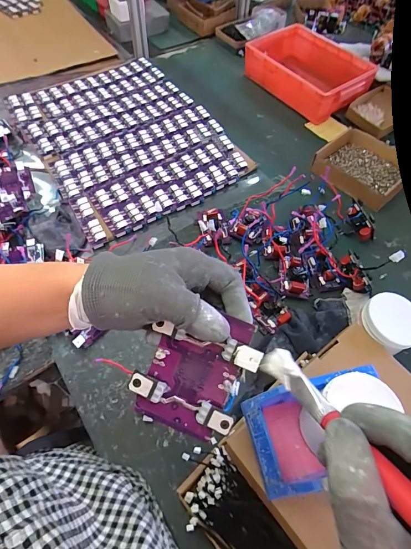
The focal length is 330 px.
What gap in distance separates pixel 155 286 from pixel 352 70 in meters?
1.144

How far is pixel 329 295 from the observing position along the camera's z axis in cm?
68.9

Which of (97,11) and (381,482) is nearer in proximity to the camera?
(381,482)

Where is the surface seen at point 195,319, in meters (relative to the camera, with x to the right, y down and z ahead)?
(-0.007, 0.031, 0.229)

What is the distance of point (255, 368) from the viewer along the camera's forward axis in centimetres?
24.3

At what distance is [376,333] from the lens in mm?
560

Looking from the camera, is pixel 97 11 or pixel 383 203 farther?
pixel 97 11

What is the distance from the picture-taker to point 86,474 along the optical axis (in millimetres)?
301

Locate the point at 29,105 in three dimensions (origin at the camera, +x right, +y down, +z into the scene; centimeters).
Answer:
(-53.5, -51.3, 100.5)

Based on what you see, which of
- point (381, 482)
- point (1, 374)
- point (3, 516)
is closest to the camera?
point (381, 482)

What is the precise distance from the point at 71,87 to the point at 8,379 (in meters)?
0.933

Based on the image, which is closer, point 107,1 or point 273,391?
point 273,391

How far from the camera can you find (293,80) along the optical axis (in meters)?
1.005

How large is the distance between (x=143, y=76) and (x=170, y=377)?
113.5cm

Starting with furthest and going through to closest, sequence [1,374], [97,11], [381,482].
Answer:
[97,11] > [1,374] > [381,482]

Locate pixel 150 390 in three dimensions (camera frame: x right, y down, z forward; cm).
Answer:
(-4.2, 8.8, 25.2)

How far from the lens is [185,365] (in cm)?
25.5

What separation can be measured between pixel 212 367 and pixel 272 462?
0.233m

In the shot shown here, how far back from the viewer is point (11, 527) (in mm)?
176

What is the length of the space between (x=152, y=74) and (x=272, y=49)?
43.7 centimetres

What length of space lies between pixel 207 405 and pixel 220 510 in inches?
12.89

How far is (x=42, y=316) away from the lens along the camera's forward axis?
268 millimetres

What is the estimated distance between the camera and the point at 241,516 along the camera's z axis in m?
0.465
